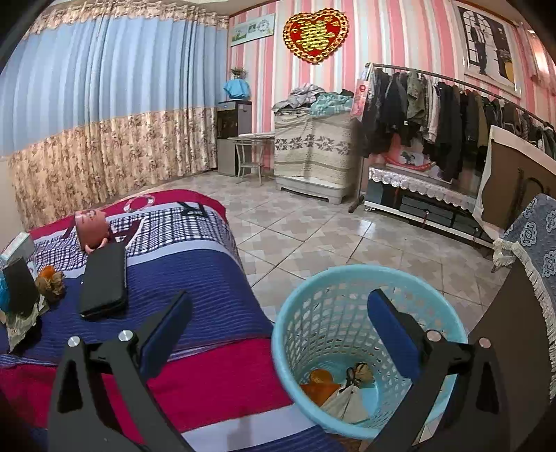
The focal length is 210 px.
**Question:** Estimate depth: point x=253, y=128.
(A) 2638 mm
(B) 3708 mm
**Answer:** A

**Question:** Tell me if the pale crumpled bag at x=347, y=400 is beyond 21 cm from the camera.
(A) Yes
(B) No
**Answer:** A

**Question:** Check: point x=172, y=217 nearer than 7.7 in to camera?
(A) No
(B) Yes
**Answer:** A

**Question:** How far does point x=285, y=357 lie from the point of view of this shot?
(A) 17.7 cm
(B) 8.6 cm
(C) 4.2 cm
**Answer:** A

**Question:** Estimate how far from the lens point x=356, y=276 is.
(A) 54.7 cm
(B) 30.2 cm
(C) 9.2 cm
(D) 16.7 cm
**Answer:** B

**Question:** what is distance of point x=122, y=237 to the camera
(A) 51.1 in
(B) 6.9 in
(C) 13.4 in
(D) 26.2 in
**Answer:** C

